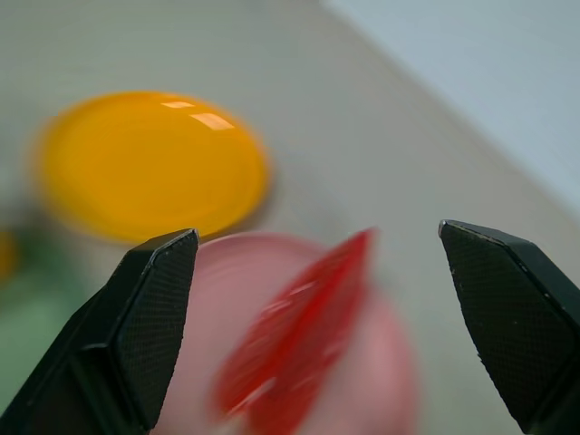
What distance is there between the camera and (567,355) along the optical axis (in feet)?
0.193

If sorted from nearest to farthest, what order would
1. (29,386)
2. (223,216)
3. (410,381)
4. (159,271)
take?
(29,386) → (159,271) → (410,381) → (223,216)

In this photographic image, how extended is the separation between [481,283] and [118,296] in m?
0.077

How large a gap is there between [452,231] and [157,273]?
76 mm

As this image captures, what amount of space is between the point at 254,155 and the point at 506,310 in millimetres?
318

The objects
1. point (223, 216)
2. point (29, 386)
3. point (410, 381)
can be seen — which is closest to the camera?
point (29, 386)

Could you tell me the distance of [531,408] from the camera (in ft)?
0.217

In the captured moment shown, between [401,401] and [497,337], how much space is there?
0.202 metres

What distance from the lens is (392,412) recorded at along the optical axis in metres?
0.242

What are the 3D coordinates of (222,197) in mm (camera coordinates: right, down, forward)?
(-59, -19, 335)

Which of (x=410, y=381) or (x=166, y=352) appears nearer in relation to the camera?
(x=166, y=352)

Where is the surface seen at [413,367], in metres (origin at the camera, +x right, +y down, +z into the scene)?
(0.094, 0.110, 0.260)

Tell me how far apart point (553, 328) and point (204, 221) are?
0.276 meters

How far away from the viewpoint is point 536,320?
0.213ft

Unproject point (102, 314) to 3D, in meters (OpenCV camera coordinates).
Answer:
(-0.032, 0.017, 0.062)

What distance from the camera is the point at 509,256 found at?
0.237 feet

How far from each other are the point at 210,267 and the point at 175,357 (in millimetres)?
186

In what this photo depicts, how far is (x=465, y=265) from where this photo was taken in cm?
8.9

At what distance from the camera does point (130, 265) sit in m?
0.072

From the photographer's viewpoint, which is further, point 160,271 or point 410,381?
point 410,381

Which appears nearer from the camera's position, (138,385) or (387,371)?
(138,385)

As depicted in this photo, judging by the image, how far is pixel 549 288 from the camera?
0.064 meters

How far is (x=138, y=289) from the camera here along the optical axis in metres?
0.066
